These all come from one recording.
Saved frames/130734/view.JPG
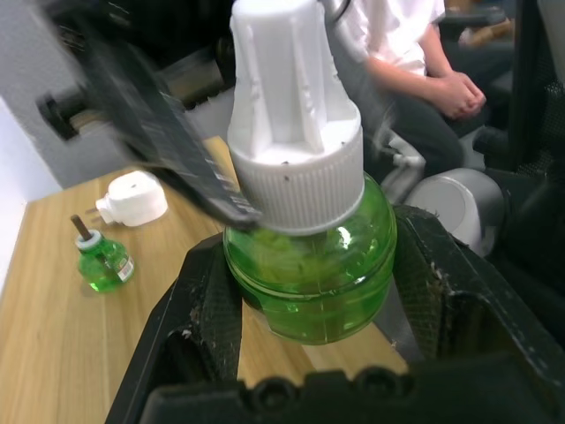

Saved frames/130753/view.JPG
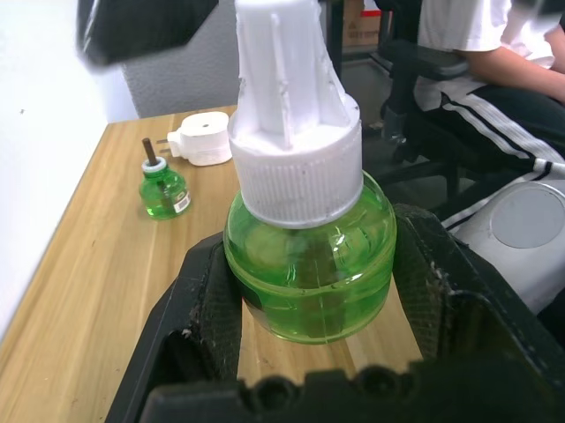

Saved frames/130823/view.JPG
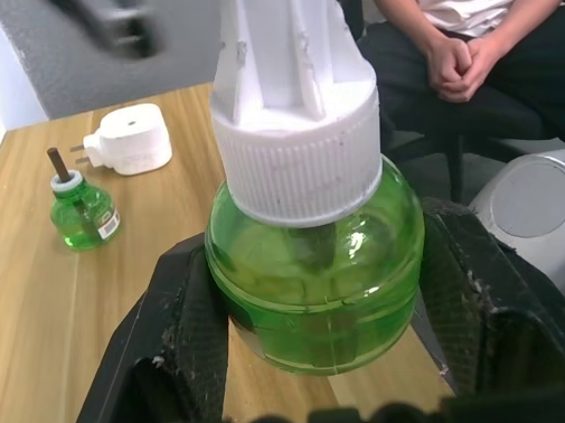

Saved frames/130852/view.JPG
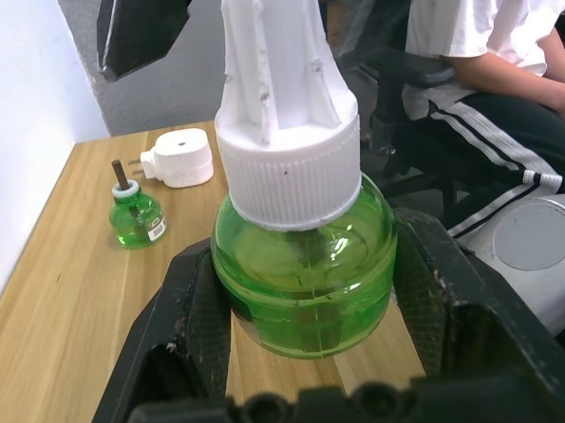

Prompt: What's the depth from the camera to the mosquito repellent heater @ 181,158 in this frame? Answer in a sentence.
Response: In this image, the depth of the mosquito repellent heater @ 181,158 is roughly 0.375 meters.

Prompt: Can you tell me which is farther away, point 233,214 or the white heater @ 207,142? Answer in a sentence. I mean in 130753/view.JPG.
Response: Comparing the white heater @ 207,142 and point 233,214, the more distant object is the white heater @ 207,142.

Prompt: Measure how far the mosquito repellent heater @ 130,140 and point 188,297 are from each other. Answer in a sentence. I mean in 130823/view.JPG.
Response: From the mosquito repellent heater @ 130,140 to point 188,297 it is 0.332 meters.

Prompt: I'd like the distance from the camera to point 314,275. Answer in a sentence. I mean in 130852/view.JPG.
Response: From where the picture was taken, point 314,275 is about 0.074 meters away.

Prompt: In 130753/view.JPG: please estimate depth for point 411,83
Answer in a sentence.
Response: Seen from the camera, point 411,83 lies at a depth of 0.894 meters.

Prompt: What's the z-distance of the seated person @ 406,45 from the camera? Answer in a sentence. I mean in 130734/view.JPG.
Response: In camera coordinates, the seated person @ 406,45 has a depth of 0.910 meters.

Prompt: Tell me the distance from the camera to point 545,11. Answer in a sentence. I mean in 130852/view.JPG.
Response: Judging by eye, point 545,11 is 0.849 meters from the camera.

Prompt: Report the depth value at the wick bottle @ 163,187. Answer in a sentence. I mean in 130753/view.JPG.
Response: The camera sees the wick bottle @ 163,187 at a depth of 0.322 meters.

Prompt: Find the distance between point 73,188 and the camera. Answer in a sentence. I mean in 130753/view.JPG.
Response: In camera coordinates, point 73,188 has a depth of 0.396 meters.

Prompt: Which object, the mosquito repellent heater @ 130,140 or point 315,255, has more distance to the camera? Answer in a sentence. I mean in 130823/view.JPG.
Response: From the camera's viewpoint, the farther of the mosquito repellent heater @ 130,140 and point 315,255 is the mosquito repellent heater @ 130,140.

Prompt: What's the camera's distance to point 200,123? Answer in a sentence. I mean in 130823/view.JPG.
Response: In camera coordinates, point 200,123 has a depth of 0.466 meters.

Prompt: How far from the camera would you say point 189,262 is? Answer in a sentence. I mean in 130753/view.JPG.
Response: The depth of point 189,262 is 0.079 meters.

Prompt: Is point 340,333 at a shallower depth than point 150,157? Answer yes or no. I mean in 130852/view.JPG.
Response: yes

